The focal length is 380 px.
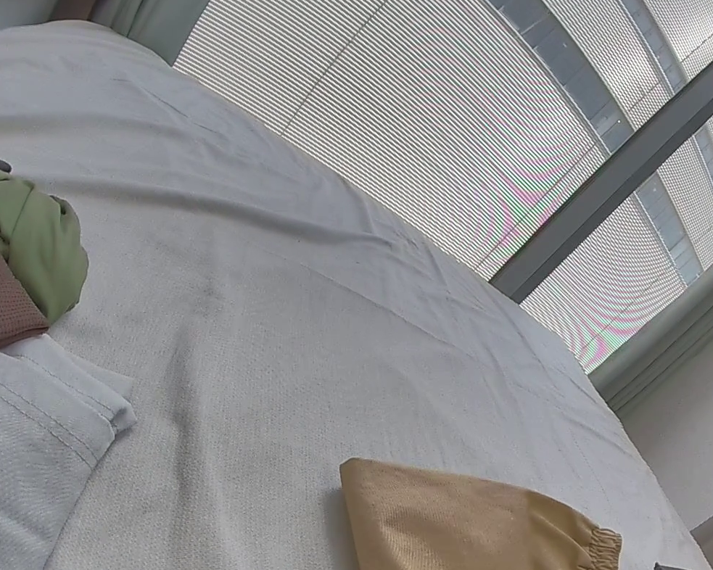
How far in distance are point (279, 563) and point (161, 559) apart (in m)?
0.066

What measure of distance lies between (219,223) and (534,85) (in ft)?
3.732

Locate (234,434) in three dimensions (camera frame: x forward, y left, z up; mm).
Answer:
(243, 85, -95)

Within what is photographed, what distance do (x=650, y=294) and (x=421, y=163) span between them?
4.049 feet

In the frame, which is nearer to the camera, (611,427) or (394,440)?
(394,440)

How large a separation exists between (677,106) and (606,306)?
35.83 inches

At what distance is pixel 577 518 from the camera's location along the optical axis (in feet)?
0.804

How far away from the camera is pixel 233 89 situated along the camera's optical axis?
1.061m

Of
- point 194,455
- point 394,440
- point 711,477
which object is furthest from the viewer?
point 711,477

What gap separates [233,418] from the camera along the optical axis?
25.4 cm

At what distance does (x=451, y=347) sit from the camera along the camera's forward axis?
58.5cm

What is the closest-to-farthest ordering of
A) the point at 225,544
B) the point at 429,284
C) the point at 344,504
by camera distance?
the point at 225,544, the point at 344,504, the point at 429,284

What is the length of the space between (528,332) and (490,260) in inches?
16.96

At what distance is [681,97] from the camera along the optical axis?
1097 mm

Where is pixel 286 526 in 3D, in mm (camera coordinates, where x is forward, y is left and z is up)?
(206, 51, -143)

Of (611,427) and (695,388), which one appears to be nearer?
(611,427)

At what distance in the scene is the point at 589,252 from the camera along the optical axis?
1345 mm

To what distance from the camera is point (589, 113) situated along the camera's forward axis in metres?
1.173

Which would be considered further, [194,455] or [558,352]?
[558,352]

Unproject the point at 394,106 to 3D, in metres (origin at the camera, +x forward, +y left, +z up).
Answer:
(1.136, -0.090, 0.539)

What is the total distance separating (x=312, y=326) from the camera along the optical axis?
0.401 meters

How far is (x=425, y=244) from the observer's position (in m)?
1.092

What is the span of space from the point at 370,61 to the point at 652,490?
1.441 metres
